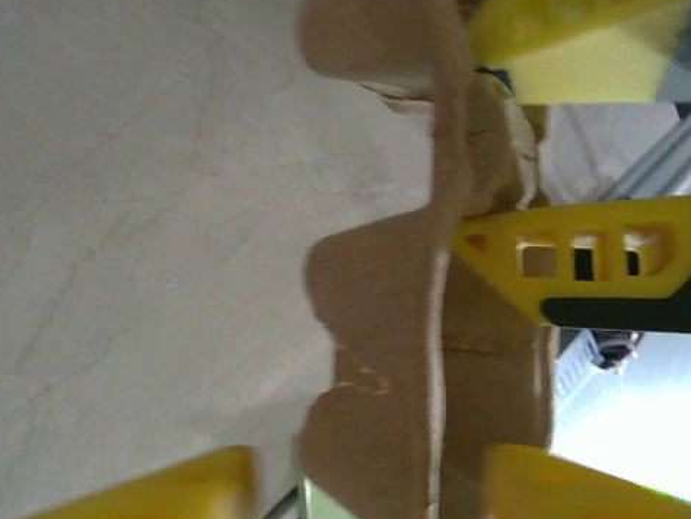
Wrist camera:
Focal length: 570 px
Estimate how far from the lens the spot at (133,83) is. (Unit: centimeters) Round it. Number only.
35

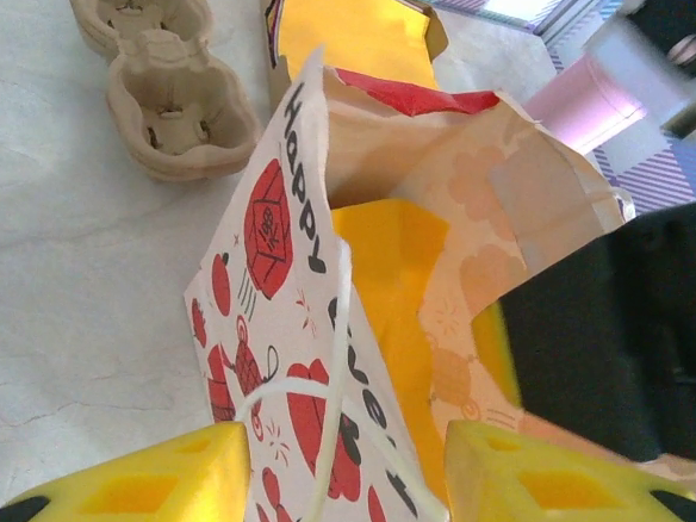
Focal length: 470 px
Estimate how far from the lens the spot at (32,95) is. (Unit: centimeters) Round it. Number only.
36

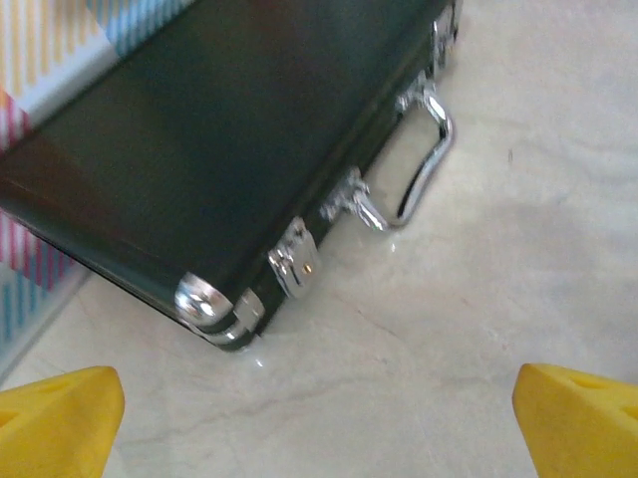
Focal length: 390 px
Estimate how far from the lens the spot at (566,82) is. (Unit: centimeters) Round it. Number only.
28

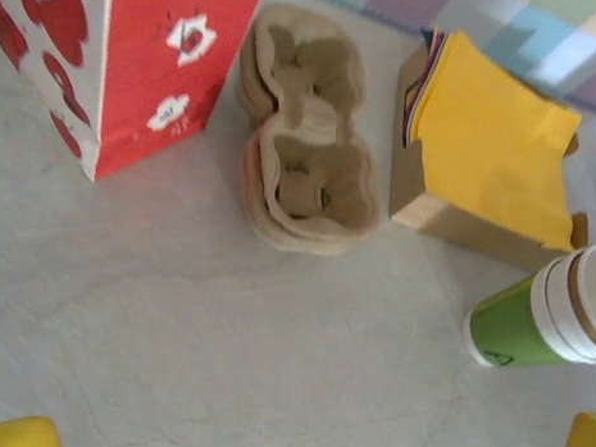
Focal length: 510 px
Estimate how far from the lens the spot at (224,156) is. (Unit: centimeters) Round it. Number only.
44

